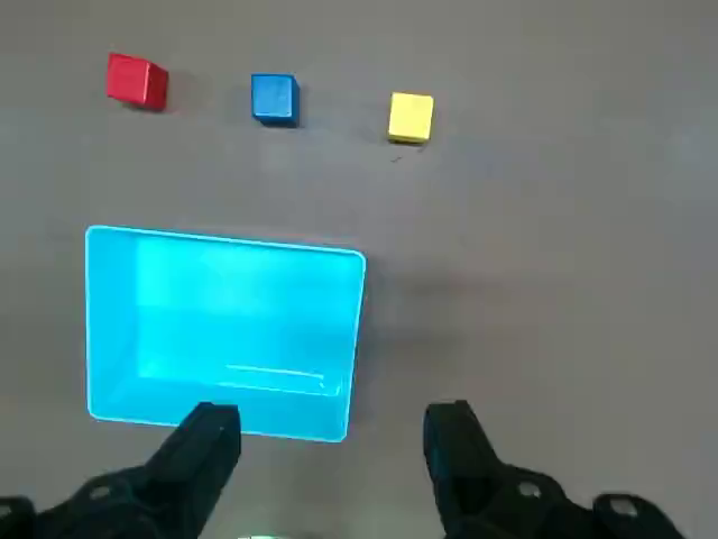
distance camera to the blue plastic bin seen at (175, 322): 60.9cm
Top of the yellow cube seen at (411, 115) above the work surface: 4.9cm
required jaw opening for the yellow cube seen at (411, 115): 4.9cm
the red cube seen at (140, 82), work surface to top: 4.9cm
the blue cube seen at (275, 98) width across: 5.5cm
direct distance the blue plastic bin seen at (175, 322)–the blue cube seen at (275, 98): 33.4cm
